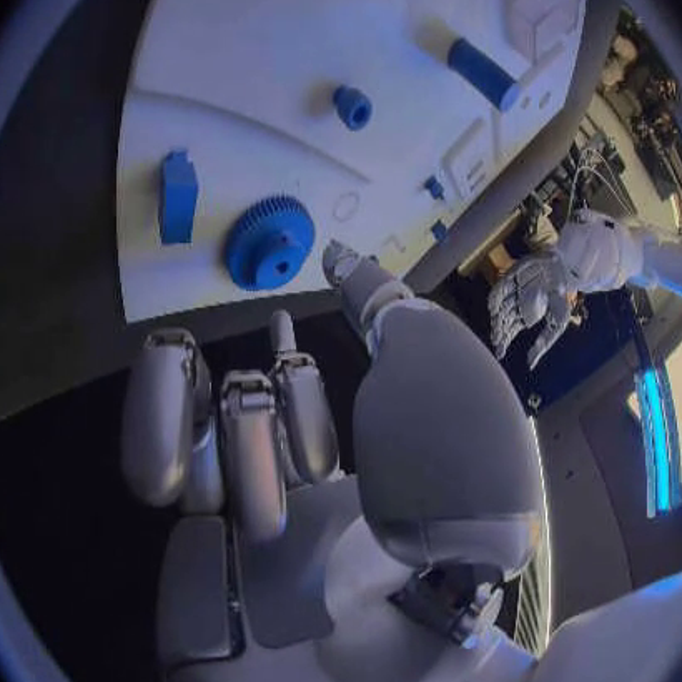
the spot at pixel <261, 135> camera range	8.3 cm
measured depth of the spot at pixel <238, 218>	11.3 cm
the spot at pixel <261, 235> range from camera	11.7 cm
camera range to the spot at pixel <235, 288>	15.7 cm
